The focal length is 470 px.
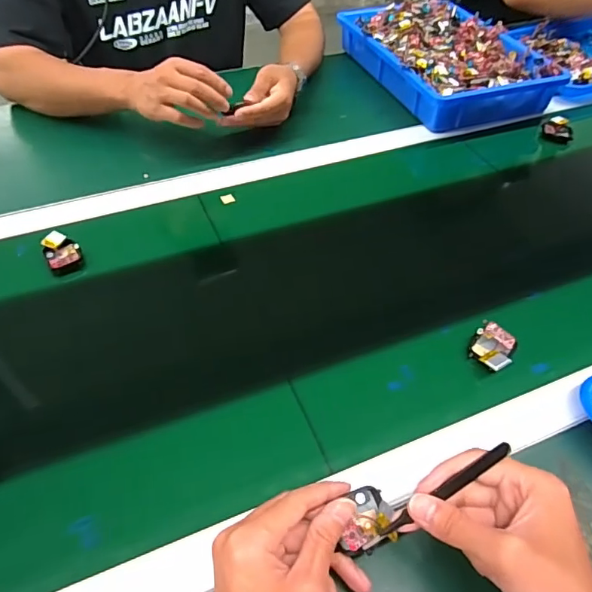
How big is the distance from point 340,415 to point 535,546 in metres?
0.187

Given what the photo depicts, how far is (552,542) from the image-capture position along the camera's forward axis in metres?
0.281

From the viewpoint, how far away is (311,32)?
2.682 ft

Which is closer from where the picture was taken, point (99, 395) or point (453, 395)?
point (453, 395)

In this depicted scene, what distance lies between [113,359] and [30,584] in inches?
19.61

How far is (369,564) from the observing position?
13.29 inches

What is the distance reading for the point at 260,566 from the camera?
0.918 feet

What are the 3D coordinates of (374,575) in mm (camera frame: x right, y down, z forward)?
(56, 198, 336)

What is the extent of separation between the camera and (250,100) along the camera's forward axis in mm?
653

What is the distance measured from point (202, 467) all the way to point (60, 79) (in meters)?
0.586

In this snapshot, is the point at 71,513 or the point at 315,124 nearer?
the point at 71,513

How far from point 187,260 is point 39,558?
23.91 inches

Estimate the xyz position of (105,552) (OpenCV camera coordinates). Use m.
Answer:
(-0.144, 0.194, 0.358)

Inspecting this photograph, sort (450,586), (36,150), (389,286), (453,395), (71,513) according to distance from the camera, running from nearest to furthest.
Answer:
(450,586) → (71,513) → (453,395) → (36,150) → (389,286)

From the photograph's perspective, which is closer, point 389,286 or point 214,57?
point 214,57

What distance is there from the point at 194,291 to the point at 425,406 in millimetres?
583

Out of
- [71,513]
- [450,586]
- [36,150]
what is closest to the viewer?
[450,586]

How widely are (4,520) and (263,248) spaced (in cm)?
72.3

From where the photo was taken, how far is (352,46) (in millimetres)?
874

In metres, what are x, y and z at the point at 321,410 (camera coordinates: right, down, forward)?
(0.023, 0.104, 0.431)

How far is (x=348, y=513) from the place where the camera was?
1.034ft

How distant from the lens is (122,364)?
2.713ft

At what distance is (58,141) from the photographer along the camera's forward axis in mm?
742
